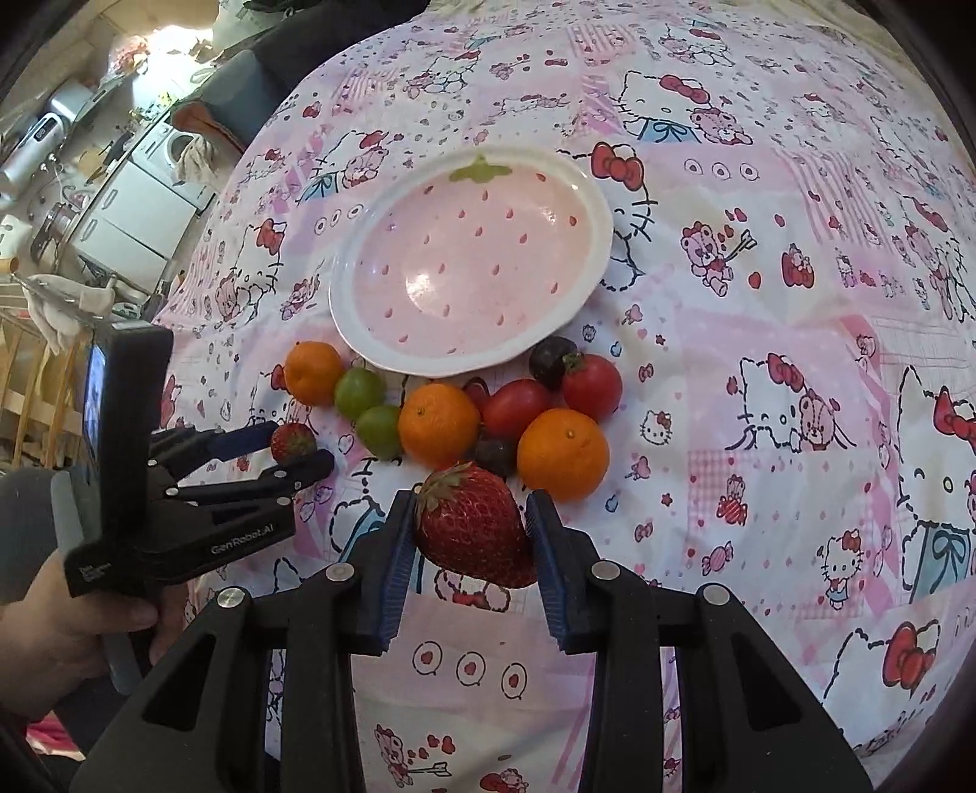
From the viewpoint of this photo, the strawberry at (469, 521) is 97 mm away.
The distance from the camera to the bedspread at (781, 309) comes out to 157 mm.
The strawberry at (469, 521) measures 30 mm across.
